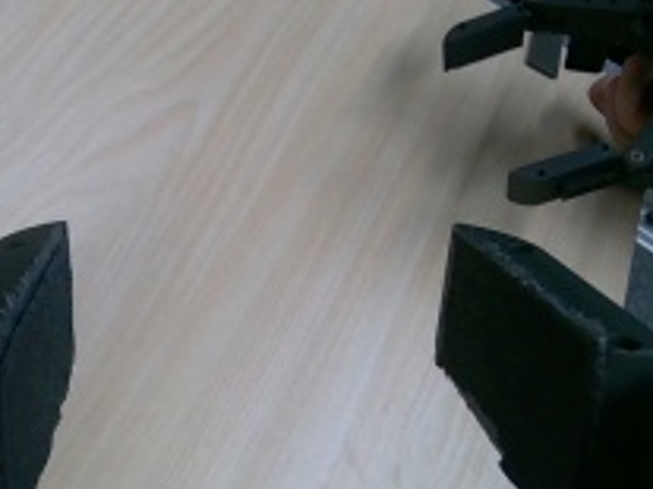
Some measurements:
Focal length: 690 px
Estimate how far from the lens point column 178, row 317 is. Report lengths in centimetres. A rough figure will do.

It's roughly 27 cm from the lens.

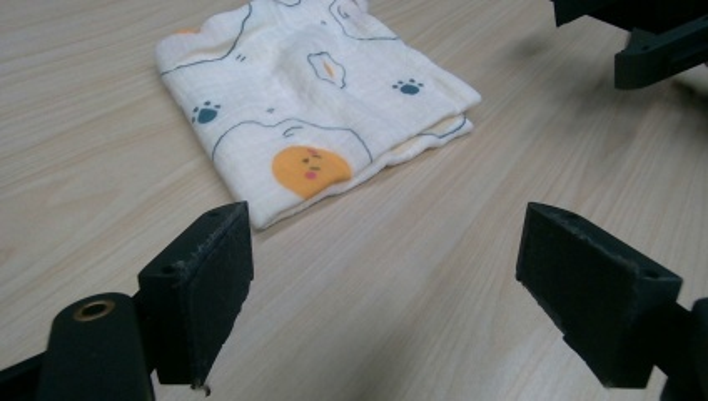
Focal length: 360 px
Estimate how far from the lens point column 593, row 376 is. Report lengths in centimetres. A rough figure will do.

It's roughly 13 cm from the lens.

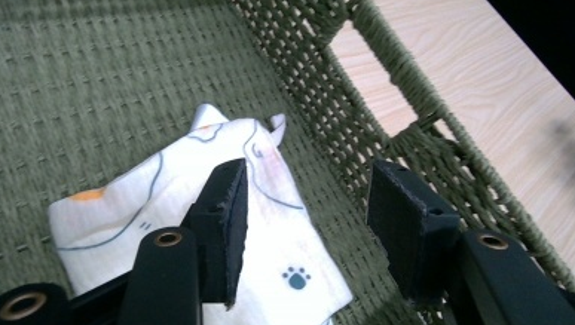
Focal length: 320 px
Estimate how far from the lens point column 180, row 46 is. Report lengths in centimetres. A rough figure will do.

It's roughly 27 cm from the lens.

